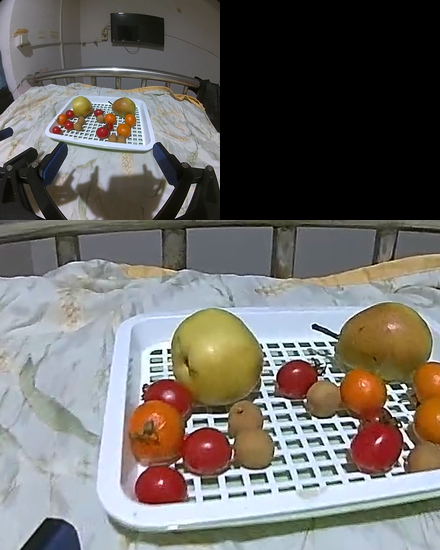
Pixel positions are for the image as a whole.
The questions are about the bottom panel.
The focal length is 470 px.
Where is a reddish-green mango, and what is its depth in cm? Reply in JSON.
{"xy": [387, 339], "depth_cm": 37.4}
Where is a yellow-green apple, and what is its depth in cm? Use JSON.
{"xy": [217, 356], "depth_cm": 32.2}
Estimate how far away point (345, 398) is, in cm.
35.0
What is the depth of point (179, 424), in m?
0.29
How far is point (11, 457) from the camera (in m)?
0.29
